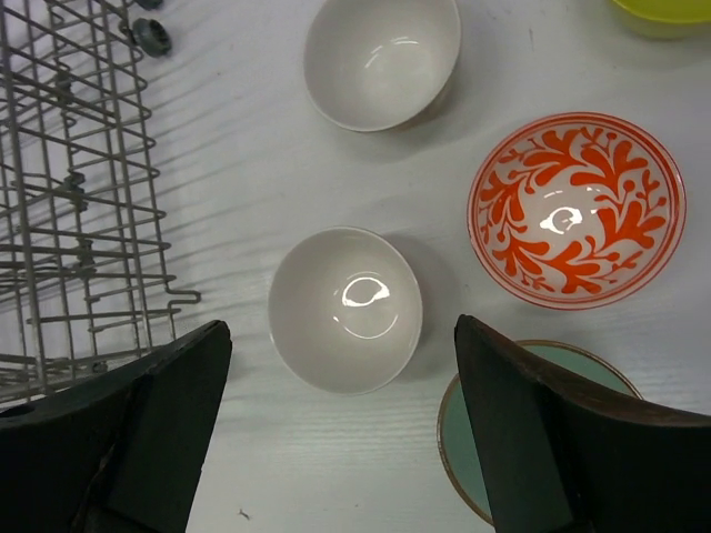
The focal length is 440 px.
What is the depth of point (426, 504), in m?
0.339
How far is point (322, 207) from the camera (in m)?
0.372
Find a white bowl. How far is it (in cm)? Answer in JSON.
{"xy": [344, 294], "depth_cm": 36.4}
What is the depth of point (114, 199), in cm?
42.7
